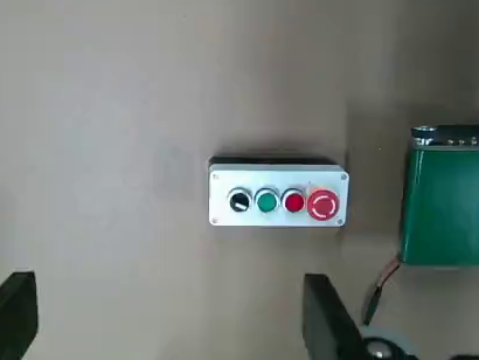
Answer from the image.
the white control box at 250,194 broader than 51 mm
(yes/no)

Yes.

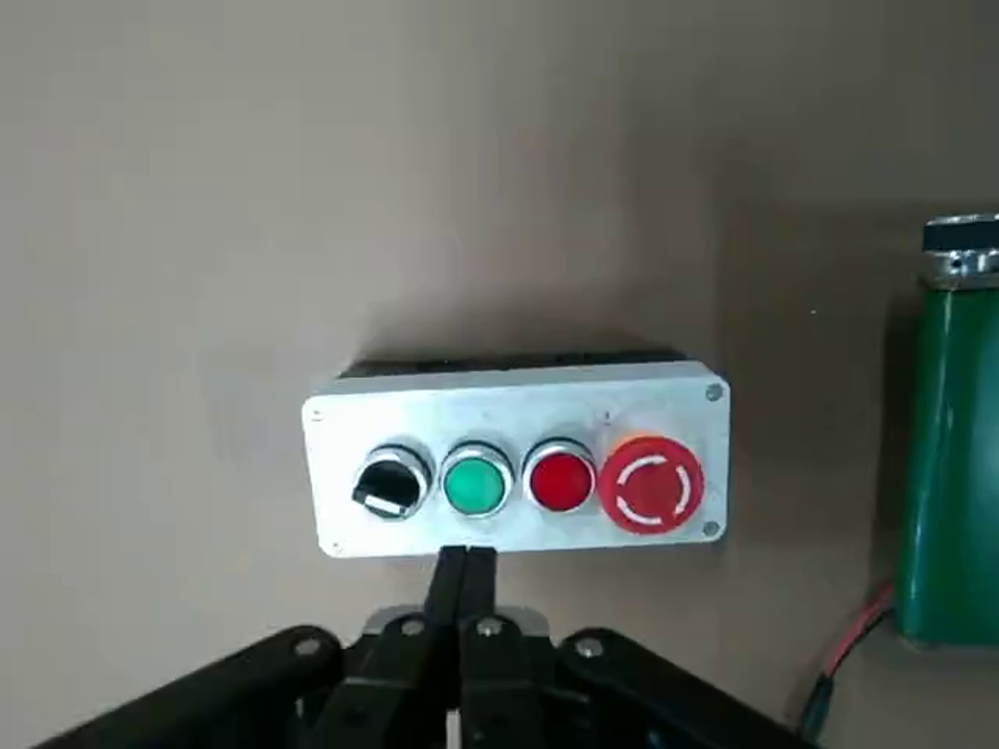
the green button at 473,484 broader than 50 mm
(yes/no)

No.

